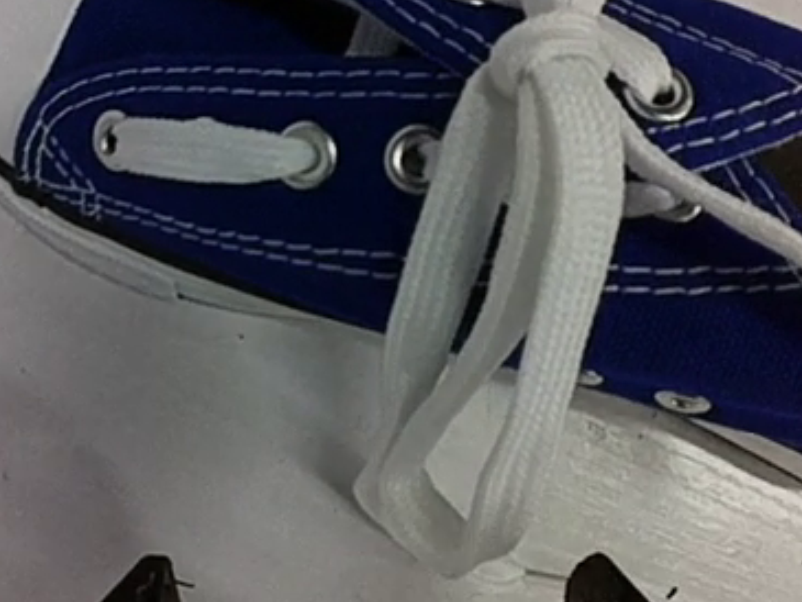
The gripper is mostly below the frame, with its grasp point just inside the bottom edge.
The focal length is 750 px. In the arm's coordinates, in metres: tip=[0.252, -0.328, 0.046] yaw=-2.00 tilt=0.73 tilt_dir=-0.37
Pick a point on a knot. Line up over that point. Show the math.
Knot: at (565, 34)
Where the gripper would land: (396, 535)
Offset right in the picture: about 0.023 m
Offset up in the picture: about 0.067 m
Picture right, in the arm's axes = (cos(yaw), sin(yaw)) = (cos(-2.00), sin(-2.00)) = (-0.416, -0.909)
Picture up, in the arm's axes = (-sin(yaw), cos(yaw)) = (0.909, -0.416)
Move = offset right * picture right + offset up * picture up = 0.023 * (-0.416, -0.909) + 0.067 * (0.909, -0.416) = (0.051, -0.049) m
Goal = tip + move = (0.252, -0.328) + (0.051, -0.049) = (0.303, -0.377) m
Length of the move = sqrt(0.051^2 + (-0.049)^2) = 0.071 m
Lined up to begin with (within 0.02 m)? 0.071 >= 0.02, so no
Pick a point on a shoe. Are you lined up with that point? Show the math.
Shoe: at (258, 95)
Where the gripper would land: (396, 535)
Offset right in the picture: about -0.017 m
Offset up in the picture: about 0.069 m
Picture right, in the arm's axes = (cos(yaw), sin(yaw)) = (cos(-2.00), sin(-2.00)) = (-0.416, -0.909)
Picture up, in the arm's axes = (-sin(yaw), cos(yaw)) = (0.909, -0.416)
Move = offset right * picture right + offset up * picture up = -0.017 * (-0.416, -0.909) + 0.069 * (0.909, -0.416) = (0.070, -0.013) m
Goal = tip + move = (0.252, -0.328) + (0.070, -0.013) = (0.322, -0.341) m
Length of the move = sqrt(0.070^2 + (-0.013)^2) = 0.071 m
Lined up (within 0.02 m)? 0.071 >= 0.02, so no
